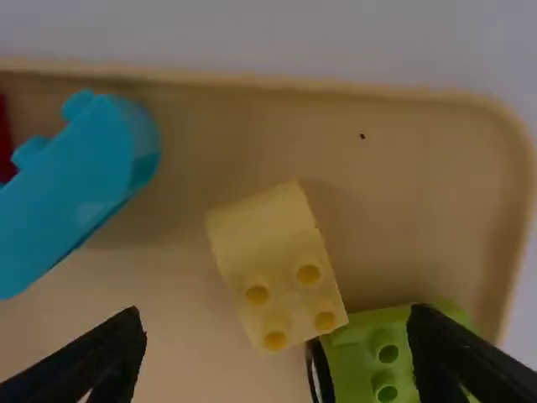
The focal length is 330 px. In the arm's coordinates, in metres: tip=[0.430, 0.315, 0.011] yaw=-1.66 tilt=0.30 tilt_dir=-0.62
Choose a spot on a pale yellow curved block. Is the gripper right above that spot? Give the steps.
Pale yellow curved block: pixel (281, 269)
Where the gripper would land: (273, 308)
Offset right in the picture ≈ 0.003 m
Offset up in the picture ≈ 0.013 m
Picture right, in the arm's axes = (cos(yaw), sin(yaw)) = (cos(-1.66), sin(-1.66)) = (-0.089, -0.996)
Picture up, in the arm's axes = (-sin(yaw), cos(yaw)) = (0.996, -0.089)
Move = offset right × picture right + offset up × picture up = 0.003 × (-0.089, -0.996) + 0.013 × (0.996, -0.089) = (0.013, -0.004) m
New position = tip + move = (0.430, 0.315) + (0.013, -0.004) = (0.443, 0.311) m
Distance to move = √(0.013² + (-0.004)²) = 0.014 m
Lined up (within 0.02 m)? 0.014 < 0.02, so yes
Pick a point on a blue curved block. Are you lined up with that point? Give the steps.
Blue curved block: pixel (76, 185)
Where the gripper would land: (273, 308)
Offset right in the picture ≈ -0.048 m
Offset up in the picture ≈ 0.042 m
Picture right, in the arm's axes = (cos(yaw), sin(yaw)) = (cos(-1.66), sin(-1.66)) = (-0.089, -0.996)
Picture up, in the arm's axes = (-sin(yaw), cos(yaw)) = (0.996, -0.089)
Move = offset right × picture right + offset up × picture up = -0.048 × (-0.089, -0.996) + 0.042 × (0.996, -0.089) = (0.046, 0.044) m
New position = tip + move = (0.430, 0.315) + (0.046, 0.044) = (0.476, 0.359) m
Distance to move = √(0.046² + 0.044²) = 0.064 m
Lined up (within 0.02 m)? 0.064 ≥ 0.02, so no
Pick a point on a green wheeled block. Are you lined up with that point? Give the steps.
Green wheeled block: pixel (382, 357)
Where the gripper would land: (273, 308)
Offset right in the picture ≈ 0.038 m
Offset up in the picture ≈ -0.022 m
Picture right, in the arm's axes = (cos(yaw), sin(yaw)) = (cos(-1.66), sin(-1.66)) = (-0.089, -0.996)
Picture up, in the arm's axes = (-sin(yaw), cos(yaw)) = (0.996, -0.089)
Move = offset right × picture right + offset up × picture up = 0.038 × (-0.089, -0.996) + (-0.022) × (0.996, -0.089) = (-0.025, -0.036) m
New position = tip + move = (0.430, 0.315) + (-0.025, -0.036) = (0.405, 0.279) m
Distance to move = √((-0.025)² + (-0.036)²) = 0.044 m
Lined up (within 0.02 m)? 0.044 ≥ 0.02, so no
